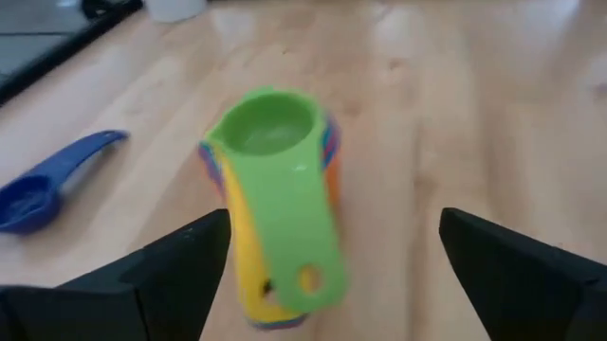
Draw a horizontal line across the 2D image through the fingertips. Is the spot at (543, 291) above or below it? below
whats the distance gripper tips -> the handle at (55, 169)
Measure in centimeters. approx. 26.2 cm
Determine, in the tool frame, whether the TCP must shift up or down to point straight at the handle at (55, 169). down
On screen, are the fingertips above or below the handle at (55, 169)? below
